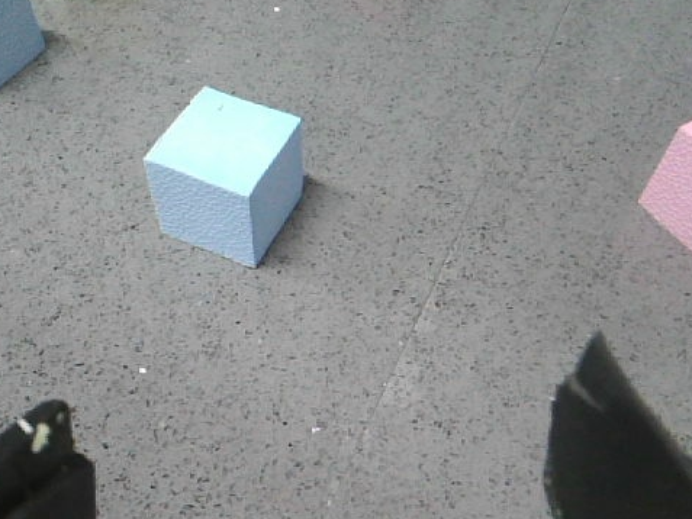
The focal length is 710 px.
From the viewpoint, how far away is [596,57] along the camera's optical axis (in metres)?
0.507

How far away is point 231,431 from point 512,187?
21.8 centimetres

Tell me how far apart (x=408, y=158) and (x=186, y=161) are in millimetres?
149

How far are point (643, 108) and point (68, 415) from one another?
17.85 inches

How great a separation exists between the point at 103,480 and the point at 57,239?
5.61 inches

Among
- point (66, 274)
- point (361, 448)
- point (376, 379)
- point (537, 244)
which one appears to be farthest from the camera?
point (537, 244)

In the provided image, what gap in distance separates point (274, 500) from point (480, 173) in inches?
9.01

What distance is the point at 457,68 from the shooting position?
49.2 centimetres

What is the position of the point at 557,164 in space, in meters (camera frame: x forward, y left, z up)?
(0.442, -0.127, 0.057)

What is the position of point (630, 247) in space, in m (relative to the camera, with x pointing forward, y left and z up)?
(0.405, -0.155, 0.007)

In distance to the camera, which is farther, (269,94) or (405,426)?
(269,94)

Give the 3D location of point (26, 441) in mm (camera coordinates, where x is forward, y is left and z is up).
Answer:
(95, 43, -25)

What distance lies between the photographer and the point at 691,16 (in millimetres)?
541

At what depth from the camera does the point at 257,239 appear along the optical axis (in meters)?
0.369

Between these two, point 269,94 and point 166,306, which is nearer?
point 166,306

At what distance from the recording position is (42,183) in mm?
411

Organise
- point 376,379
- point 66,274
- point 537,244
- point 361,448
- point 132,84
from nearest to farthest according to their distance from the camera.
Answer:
point 361,448 → point 376,379 → point 66,274 → point 537,244 → point 132,84

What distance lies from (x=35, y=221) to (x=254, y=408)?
0.562ft

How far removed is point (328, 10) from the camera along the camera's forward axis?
1.725 ft

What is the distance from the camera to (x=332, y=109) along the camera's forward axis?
1.516ft

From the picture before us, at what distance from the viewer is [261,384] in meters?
0.342

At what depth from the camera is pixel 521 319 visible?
37.2cm

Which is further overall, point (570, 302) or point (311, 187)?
point (311, 187)
